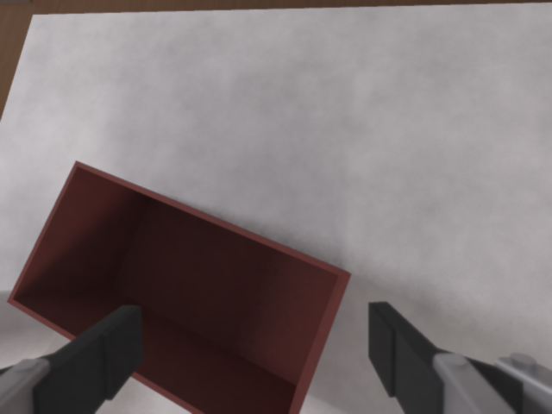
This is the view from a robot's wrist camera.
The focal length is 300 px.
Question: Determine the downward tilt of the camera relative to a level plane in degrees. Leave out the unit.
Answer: 75

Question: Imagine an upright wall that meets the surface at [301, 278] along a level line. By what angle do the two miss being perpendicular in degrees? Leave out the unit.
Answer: 0

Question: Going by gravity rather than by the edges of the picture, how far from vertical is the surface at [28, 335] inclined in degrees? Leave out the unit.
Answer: 1

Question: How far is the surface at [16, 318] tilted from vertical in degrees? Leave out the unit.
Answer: 0

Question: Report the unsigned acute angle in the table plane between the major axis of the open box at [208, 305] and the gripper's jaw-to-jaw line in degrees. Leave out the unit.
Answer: 23

